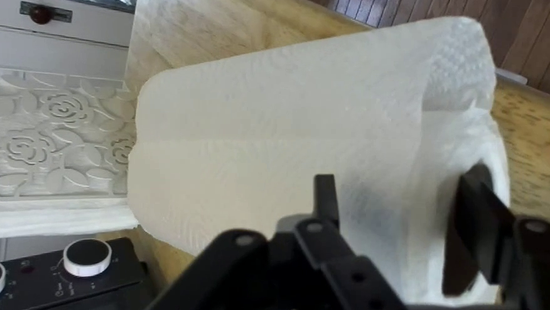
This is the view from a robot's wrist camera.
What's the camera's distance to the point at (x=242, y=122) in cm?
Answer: roughly 22.5 centimeters
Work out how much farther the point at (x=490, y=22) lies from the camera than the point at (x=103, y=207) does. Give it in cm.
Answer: roughly 84.0 centimeters
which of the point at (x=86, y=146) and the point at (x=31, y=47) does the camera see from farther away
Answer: the point at (x=31, y=47)
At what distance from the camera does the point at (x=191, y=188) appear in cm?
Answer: roughly 25.4 centimeters
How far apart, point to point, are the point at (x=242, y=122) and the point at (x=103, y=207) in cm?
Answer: roughly 26.2 centimeters
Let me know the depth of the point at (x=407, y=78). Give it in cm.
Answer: roughly 16.1 centimeters
